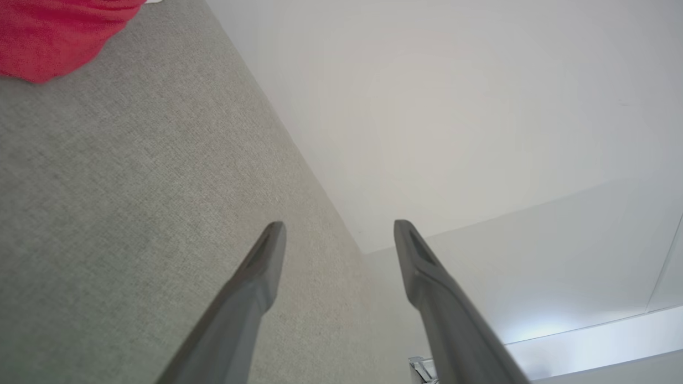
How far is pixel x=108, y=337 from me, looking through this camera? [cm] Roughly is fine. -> 13cm
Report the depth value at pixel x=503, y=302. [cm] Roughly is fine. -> 100cm
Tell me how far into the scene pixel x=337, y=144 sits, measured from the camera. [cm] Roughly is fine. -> 64cm
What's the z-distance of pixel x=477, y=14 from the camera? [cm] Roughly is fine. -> 46cm
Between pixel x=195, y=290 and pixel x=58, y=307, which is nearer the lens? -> Pixel x=58, y=307
